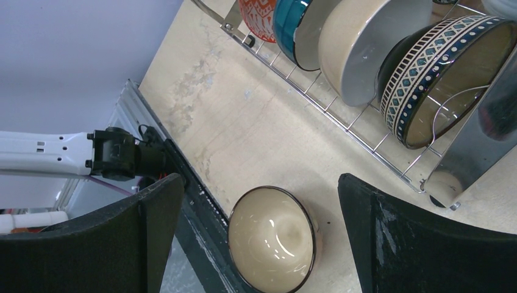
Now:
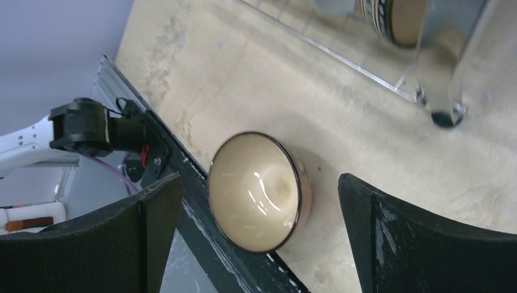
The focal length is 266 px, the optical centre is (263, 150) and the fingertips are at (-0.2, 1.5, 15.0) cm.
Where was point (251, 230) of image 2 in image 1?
[265, 273]
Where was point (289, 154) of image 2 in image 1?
[305, 209]
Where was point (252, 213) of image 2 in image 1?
[265, 257]
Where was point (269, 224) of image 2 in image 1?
[280, 268]
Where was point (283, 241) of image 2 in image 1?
[295, 288]
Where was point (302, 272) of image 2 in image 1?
out of view
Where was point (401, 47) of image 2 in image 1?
[411, 148]
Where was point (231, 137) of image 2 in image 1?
[256, 189]
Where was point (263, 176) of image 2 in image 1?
[277, 222]
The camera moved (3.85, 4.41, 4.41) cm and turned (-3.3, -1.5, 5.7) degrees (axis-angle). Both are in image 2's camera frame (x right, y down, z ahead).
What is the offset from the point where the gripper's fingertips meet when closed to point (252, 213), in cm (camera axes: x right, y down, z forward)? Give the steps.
In image 1: (265, 257)
Lens distortion: small
Without the rotation = (265, 257) rotated by (3.3, 1.5, -5.7) degrees = (281, 239)
Disparity in x = 281 - 252 = 29 px
Pixels from centre = 281 - 263 = 18 px
Depth = (focal length × move right - pixels from centre × move ahead) / disparity = (266 × 3.85 - 18 × 4.41) / 29 = (1024.1 - 79.38) / 29 = 944.72 / 29 = 32.6 cm
Right of the camera = (x - centre x) × depth / focal length = (252 - 263) × 32.6 / 266 = -1.3 cm
Down from the camera = (y - centre y) × depth / focal length = (213 - 150) × 32.6 / 266 = 7.7 cm
From the fingertips = (right, down, depth) - fingertips = (-1.3, 7.7, 32.6) - (-0.2, 1.5, 15.0) = (-1.1, 6.2, 17.6) cm
Would closing now pinch that exact spot? no
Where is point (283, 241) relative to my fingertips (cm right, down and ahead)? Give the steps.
In image 1: (295, 288)
Lens distortion: small
Without the rotation = (295, 288) rotated by (3.3, 1.5, -5.7) degrees = (314, 266)
Disparity in x = 314 - 283 = 31 px
Pixels from centre = 314 - 263 = 51 px
Depth = (focal length × move right - pixels from centre × move ahead) / disparity = (266 × 3.85 - 51 × 4.41) / 31 = (1024.1 - 224.91) / 31 = 799.19 / 31 = 25.8 cm
Right of the camera = (x - centre x) × depth / focal length = (283 - 263) × 25.8 / 266 = 1.9 cm
Down from the camera = (y - centre y) × depth / focal length = (241 - 150) × 25.8 / 266 = 8.8 cm
From the fingertips = (right, down, depth) - fingertips = (1.9, 8.8, 25.8) - (-0.2, 1.5, 15.0) = (2.1, 7.3, 10.8) cm
Would closing now pinch that exact spot? no
